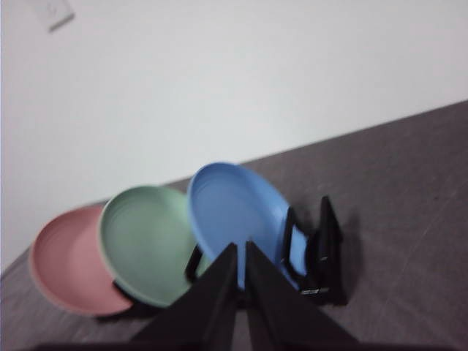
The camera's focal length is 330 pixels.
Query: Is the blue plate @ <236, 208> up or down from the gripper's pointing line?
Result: For pointing at the blue plate @ <236, 208>, the required vertical shift in gripper coordinates is down.
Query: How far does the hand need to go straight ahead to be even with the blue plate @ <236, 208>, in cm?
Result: The blue plate @ <236, 208> is 30.9 cm ahead.
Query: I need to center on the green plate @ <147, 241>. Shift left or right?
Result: Left, that's it.
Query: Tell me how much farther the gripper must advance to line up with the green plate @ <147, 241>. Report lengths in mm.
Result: 318 mm more.
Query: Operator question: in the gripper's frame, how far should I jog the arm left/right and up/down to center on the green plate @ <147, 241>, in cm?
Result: Move 13.8 cm to the left and 19.9 cm down.
